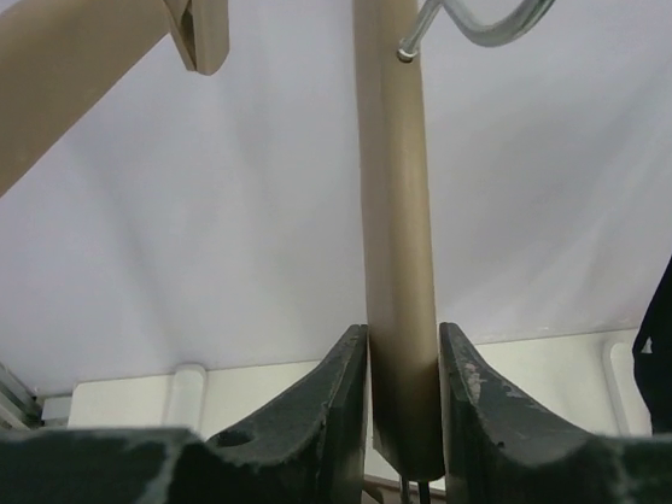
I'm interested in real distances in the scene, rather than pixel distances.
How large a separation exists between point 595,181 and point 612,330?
1.028 feet

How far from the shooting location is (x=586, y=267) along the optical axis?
510mm

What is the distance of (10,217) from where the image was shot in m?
0.373

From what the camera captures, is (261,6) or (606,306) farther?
(606,306)

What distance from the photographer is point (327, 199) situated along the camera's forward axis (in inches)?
15.42

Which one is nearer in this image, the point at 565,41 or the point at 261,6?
the point at 261,6

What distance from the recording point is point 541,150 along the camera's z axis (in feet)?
1.229

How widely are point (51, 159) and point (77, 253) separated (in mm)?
90

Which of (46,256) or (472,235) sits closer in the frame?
(46,256)

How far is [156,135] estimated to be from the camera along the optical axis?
33.3 centimetres

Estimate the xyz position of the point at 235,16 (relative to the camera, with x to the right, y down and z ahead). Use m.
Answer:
(-0.050, -0.121, 0.281)

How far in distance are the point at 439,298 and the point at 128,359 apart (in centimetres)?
31.0

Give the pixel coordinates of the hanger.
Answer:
(395, 218)

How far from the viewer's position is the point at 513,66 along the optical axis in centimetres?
31.7

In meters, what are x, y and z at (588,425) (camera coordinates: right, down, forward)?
(0.287, 0.198, 0.553)

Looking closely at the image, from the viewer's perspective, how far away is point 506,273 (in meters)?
0.498

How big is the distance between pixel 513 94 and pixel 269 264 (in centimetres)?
23.3

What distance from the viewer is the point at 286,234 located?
1.364ft
